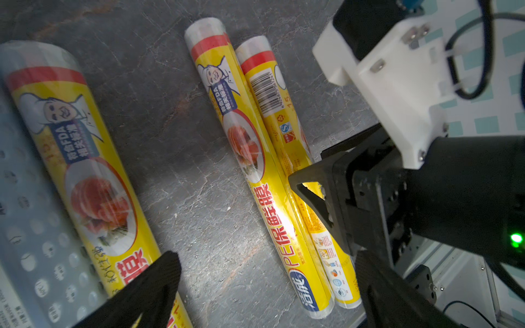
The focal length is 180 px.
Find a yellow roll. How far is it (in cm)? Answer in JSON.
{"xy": [208, 42], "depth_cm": 16.1}
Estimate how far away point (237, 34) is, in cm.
20.9
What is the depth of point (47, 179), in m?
0.127
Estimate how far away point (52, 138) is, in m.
0.120
